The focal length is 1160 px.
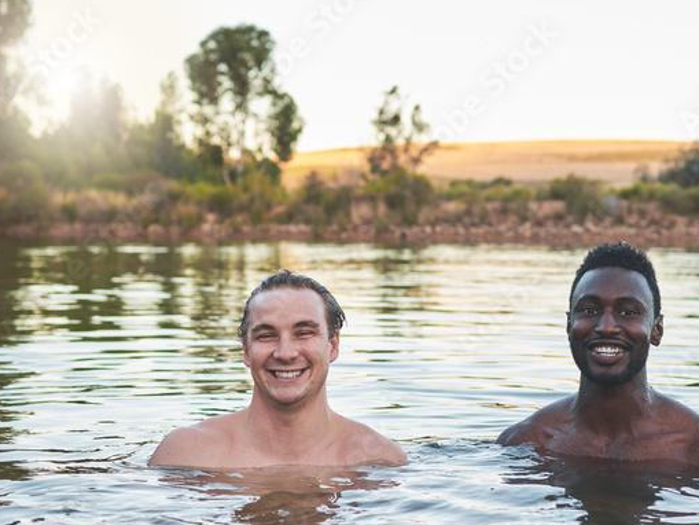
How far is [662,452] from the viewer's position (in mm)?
6503

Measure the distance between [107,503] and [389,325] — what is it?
936 cm

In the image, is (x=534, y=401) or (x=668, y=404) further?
(x=534, y=401)

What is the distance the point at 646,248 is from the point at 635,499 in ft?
122

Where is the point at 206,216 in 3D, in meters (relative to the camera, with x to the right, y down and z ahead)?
(-6.78, -2.18, 55.50)

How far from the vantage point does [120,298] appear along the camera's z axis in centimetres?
1878

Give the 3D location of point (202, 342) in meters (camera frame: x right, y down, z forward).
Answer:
(-1.65, 0.90, 13.07)

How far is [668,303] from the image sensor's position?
18490 mm

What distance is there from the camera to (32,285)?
21.3m

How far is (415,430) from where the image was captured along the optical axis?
8037 millimetres

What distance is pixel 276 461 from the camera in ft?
21.1

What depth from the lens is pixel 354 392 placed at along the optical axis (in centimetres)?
982

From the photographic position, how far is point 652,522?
534 cm

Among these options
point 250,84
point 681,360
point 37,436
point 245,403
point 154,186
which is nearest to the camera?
point 37,436

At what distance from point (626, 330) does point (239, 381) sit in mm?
4785

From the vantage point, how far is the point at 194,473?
20.9 feet

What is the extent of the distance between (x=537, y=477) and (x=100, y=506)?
234cm

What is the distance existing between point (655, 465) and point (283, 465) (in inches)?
82.0

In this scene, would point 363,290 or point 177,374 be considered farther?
point 363,290

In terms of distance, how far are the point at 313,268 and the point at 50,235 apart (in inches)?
1039

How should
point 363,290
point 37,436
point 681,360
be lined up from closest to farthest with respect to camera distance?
1. point 37,436
2. point 681,360
3. point 363,290

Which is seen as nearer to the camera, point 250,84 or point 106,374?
point 106,374

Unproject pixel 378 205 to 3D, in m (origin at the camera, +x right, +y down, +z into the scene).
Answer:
(1.38, -2.70, 55.27)
